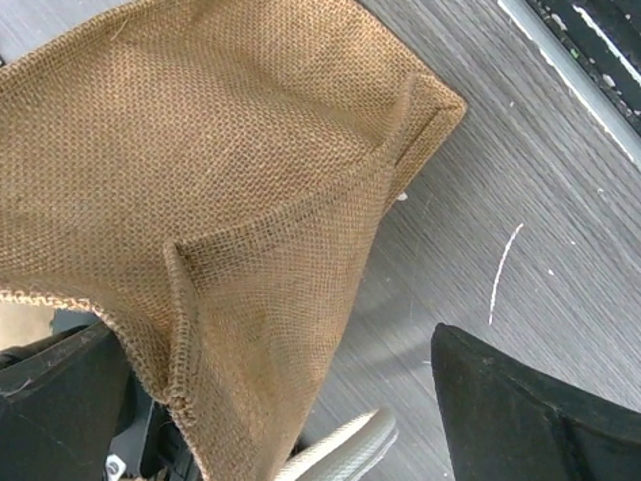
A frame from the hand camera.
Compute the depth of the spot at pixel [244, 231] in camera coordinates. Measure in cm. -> 16.6 cm.
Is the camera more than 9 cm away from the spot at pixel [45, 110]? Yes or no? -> Yes.
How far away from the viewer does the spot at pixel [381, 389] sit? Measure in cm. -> 45.5 cm.
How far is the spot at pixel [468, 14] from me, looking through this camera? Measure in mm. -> 243 mm.
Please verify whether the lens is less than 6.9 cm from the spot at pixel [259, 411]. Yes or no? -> No.
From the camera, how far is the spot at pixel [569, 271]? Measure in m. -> 0.280 m.
